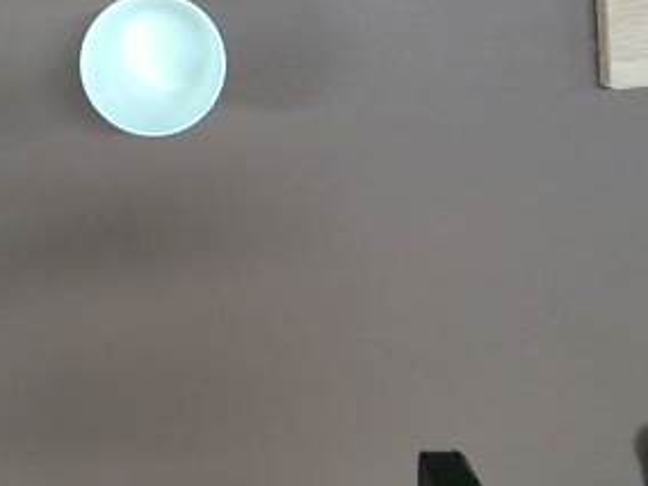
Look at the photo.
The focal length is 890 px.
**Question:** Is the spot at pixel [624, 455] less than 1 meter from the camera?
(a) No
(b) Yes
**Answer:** (b) Yes

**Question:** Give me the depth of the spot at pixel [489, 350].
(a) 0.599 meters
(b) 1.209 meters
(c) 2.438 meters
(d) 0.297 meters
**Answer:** (a) 0.599 meters

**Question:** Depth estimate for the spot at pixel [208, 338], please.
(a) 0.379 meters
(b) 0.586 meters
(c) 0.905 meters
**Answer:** (b) 0.586 meters

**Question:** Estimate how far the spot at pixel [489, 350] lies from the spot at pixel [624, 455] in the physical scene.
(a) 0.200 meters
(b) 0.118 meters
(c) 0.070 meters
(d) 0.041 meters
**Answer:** (b) 0.118 meters

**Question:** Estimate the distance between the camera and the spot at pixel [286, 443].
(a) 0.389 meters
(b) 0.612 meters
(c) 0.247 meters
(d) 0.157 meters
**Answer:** (b) 0.612 meters

